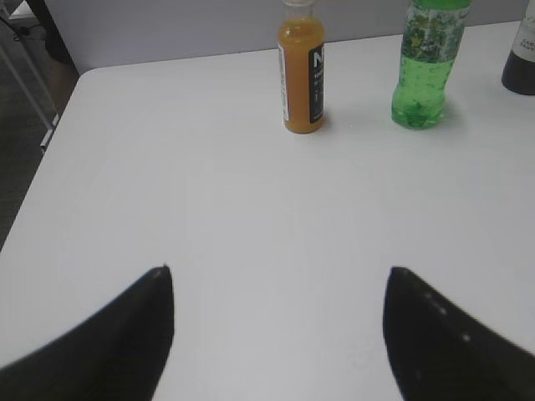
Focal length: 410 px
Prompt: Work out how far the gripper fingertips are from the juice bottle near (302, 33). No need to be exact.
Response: 336 millimeters.

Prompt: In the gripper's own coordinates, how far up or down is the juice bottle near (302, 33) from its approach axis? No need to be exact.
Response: Up: 74 millimeters.

